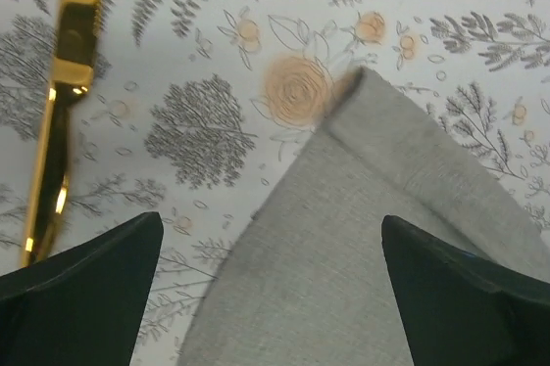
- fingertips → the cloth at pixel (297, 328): 5.4 inches.
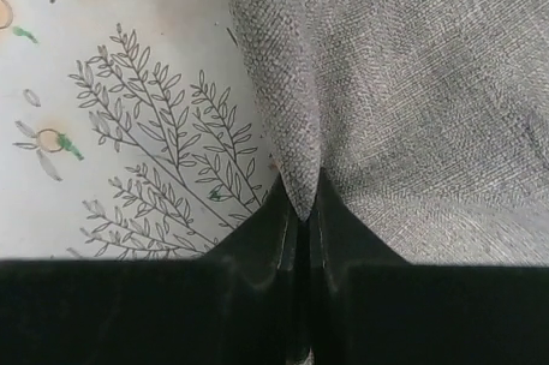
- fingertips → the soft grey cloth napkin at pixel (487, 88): 2.4 inches.
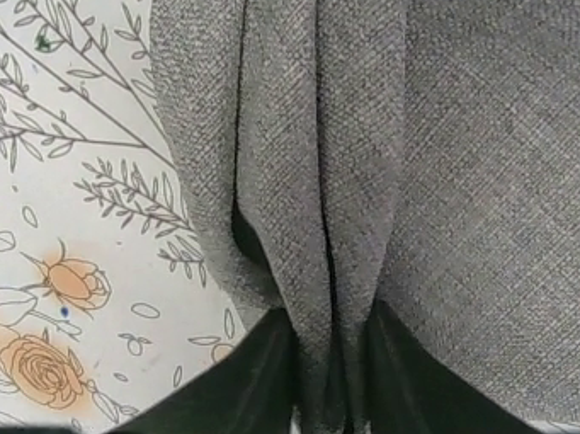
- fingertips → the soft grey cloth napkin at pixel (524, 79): 2.5 inches.
